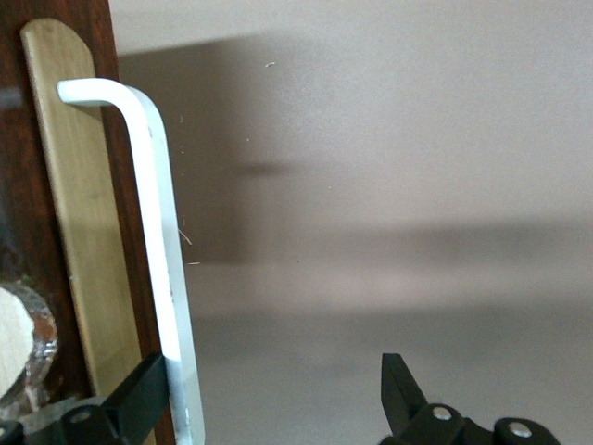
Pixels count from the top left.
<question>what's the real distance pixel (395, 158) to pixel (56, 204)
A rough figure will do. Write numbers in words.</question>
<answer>Twenty centimetres</answer>
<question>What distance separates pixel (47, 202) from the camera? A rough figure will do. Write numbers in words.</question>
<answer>Thirteen centimetres</answer>
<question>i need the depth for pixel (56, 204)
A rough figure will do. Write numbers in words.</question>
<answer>Thirteen centimetres</answer>
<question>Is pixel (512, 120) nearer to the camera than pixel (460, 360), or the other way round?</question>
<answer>Pixel (512, 120)</answer>
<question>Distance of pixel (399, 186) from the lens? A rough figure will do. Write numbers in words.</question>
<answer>Twenty-six centimetres</answer>
